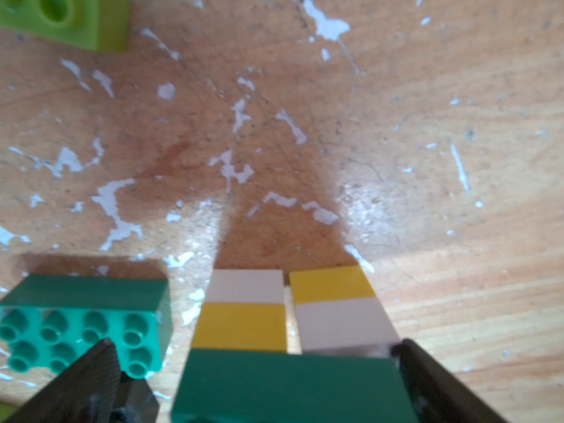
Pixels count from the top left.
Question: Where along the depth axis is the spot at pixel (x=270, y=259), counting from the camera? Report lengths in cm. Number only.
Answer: 12

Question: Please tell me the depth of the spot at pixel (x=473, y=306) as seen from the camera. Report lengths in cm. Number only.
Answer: 14

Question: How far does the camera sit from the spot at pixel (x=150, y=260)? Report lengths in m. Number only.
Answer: 0.12

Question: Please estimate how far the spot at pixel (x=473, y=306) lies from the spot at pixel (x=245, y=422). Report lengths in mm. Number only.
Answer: 124

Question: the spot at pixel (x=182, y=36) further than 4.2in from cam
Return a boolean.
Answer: false

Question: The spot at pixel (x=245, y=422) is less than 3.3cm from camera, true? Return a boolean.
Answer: false

